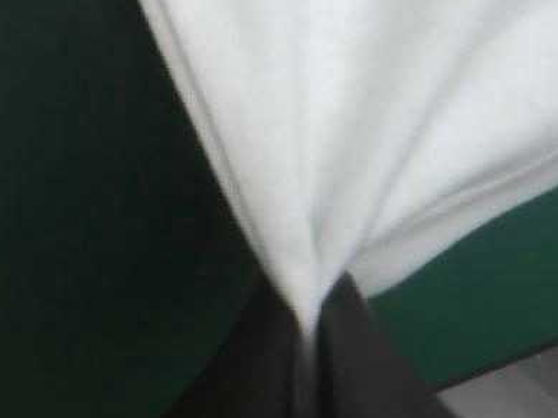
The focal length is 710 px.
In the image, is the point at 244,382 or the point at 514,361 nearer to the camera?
the point at 244,382

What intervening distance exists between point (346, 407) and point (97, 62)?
9.6 cm

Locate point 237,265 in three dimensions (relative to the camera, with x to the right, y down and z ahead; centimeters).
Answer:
(-1.0, 1.3, 16.6)

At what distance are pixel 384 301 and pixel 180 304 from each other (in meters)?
0.048

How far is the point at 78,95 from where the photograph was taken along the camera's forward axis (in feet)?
0.485

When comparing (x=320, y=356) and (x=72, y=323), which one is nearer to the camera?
(x=320, y=356)

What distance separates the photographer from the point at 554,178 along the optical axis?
0.177 m

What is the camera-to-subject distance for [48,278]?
0.157 m

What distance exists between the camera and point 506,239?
0.178 metres

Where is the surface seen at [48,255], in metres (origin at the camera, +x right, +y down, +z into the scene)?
(-0.049, 0.010, 0.155)

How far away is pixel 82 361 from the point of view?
16.4 centimetres

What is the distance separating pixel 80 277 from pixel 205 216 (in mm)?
29

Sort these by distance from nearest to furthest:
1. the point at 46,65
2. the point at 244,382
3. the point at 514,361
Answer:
the point at 244,382 → the point at 46,65 → the point at 514,361

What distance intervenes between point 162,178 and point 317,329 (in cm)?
6.8

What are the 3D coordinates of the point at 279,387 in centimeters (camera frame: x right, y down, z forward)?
(0.0, 2.0, 8.5)

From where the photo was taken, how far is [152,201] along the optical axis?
0.157 meters

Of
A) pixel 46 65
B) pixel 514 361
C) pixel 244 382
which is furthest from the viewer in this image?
pixel 514 361

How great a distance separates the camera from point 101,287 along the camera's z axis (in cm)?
16.0

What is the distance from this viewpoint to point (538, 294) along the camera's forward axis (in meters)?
0.184

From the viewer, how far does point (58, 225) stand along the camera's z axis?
153 millimetres

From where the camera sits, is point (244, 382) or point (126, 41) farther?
point (126, 41)

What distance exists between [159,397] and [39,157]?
0.061m
